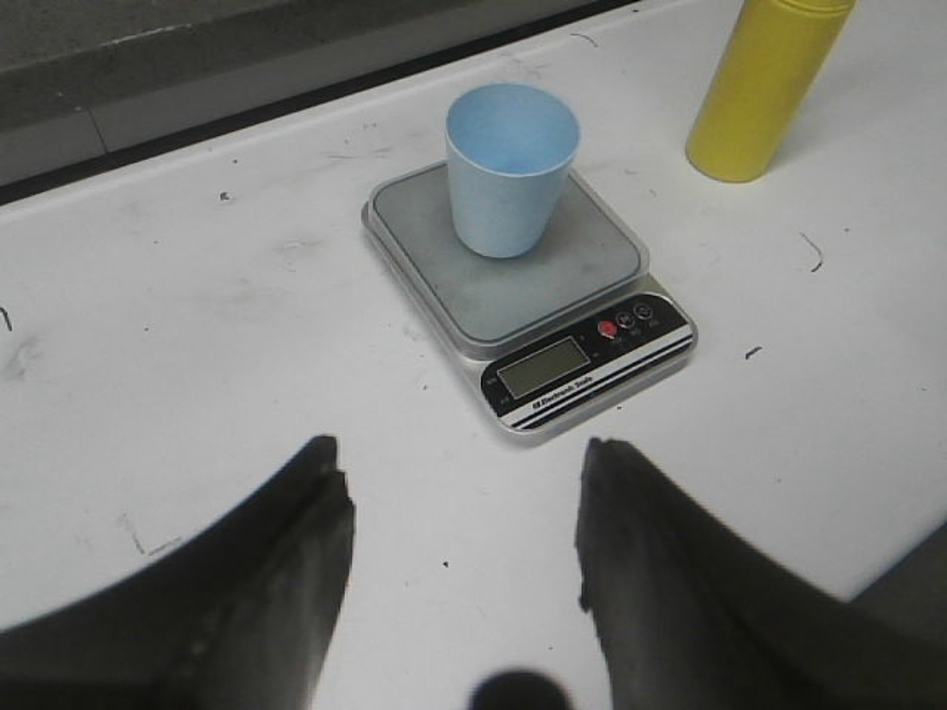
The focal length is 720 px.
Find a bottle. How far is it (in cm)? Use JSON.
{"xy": [780, 40], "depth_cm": 46.1}
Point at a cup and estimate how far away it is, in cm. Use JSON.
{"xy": [511, 132], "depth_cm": 43.4}
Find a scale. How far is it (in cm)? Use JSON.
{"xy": [557, 332], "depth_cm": 43.7}
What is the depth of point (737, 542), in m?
0.086
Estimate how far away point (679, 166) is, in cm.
56.7
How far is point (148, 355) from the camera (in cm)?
43.4
